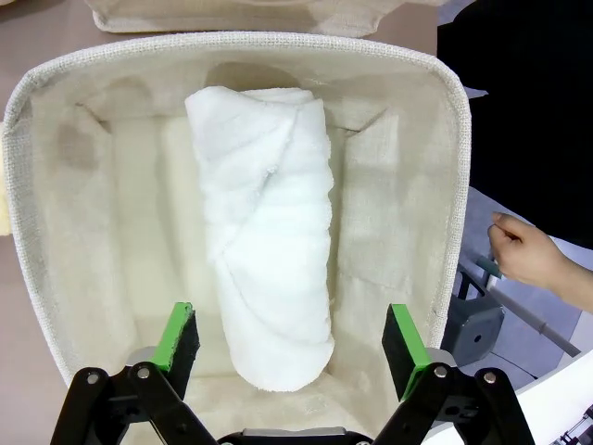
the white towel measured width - 7 centimeters
